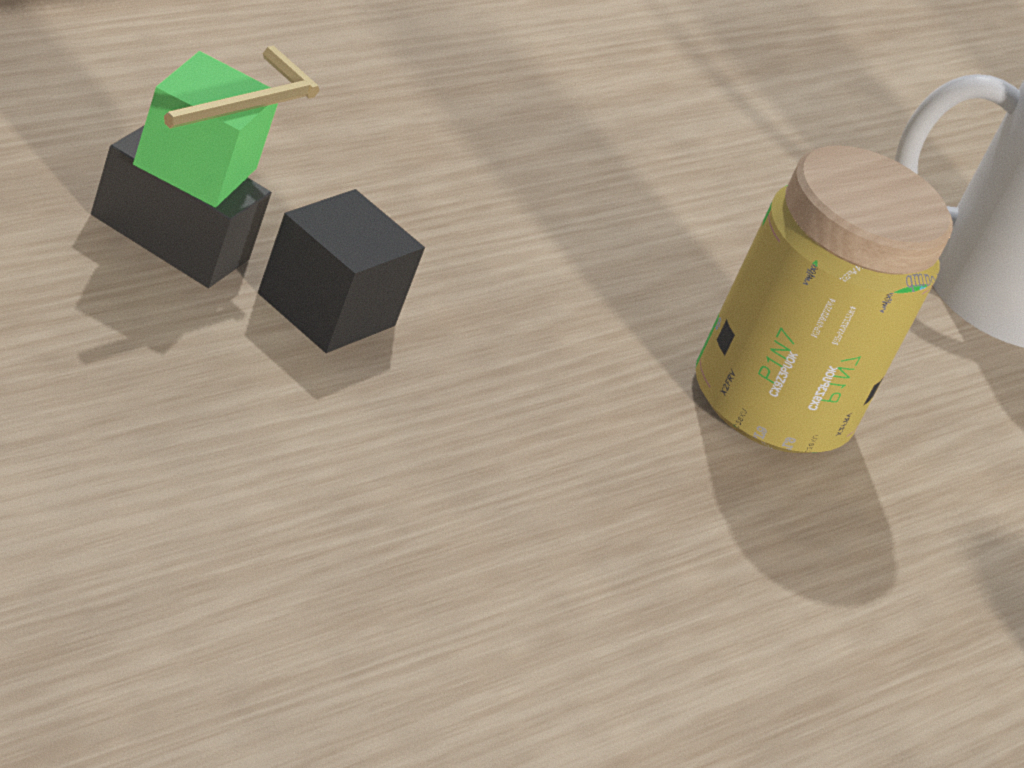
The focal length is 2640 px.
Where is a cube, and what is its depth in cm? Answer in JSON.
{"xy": [340, 270], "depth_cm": 94.9}
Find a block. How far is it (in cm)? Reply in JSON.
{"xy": [178, 216], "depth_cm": 96.5}
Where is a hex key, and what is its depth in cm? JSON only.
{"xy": [252, 98], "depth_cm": 94.5}
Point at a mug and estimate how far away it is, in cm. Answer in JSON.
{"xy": [983, 211], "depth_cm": 111.3}
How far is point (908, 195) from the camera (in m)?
0.979
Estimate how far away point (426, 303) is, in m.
1.011
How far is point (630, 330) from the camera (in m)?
1.042
